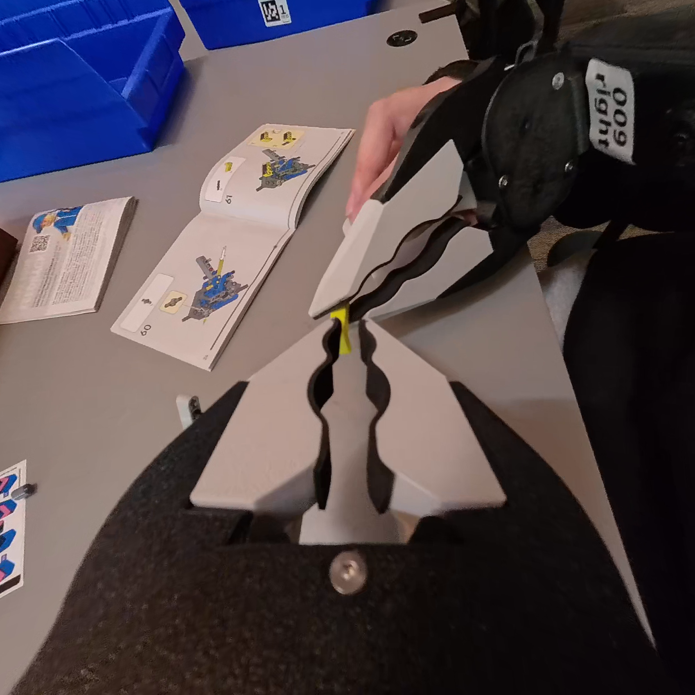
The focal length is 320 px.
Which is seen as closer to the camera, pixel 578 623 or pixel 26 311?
pixel 578 623

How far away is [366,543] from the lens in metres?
0.16

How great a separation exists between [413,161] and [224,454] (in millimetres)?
137

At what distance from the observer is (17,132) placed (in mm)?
341

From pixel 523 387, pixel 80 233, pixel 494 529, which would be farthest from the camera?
pixel 80 233

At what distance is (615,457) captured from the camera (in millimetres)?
160

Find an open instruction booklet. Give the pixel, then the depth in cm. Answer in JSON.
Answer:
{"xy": [236, 244], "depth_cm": 27.3}

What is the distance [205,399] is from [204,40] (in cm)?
61.2

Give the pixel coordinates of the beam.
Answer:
(343,337)

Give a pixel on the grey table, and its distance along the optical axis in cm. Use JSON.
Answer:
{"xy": [78, 386], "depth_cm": 23.9}

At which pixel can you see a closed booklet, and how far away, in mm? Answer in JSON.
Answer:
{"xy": [65, 256], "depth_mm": 300}

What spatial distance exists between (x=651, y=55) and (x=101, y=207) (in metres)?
0.41

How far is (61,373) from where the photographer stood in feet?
0.81

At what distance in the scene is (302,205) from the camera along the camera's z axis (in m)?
0.27

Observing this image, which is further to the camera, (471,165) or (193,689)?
(471,165)

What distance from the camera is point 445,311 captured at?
210mm

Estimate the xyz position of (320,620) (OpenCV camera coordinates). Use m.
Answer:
(-0.004, 0.039, 0.044)

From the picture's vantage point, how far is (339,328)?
132mm

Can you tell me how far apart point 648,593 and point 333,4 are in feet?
2.25

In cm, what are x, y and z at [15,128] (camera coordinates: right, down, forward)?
(-34.3, -22.6, 33.7)

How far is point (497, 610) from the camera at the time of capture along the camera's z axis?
0.04m
